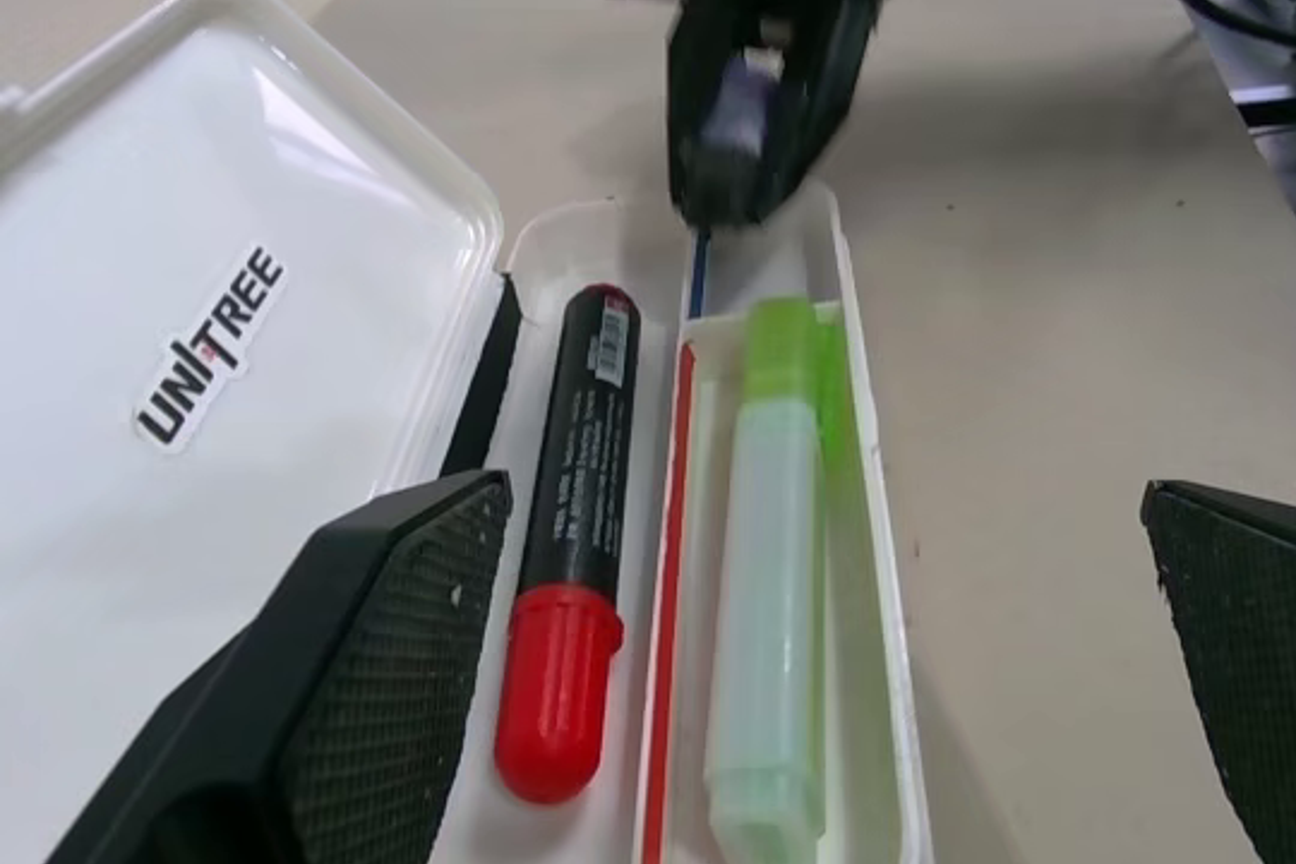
[request] Of the two upright gridlines in a rule-of-thirds overlay, which one, right or left, is more distant from the pencil case at pixel (229, 322)?
1: left
2: right
[reply] 2
[request] Which side edge of the image, left or right, would the pencil case at pixel (229, 322) reach first if pushed sideways along the shortest route out?
1: right
2: left
[reply] 2
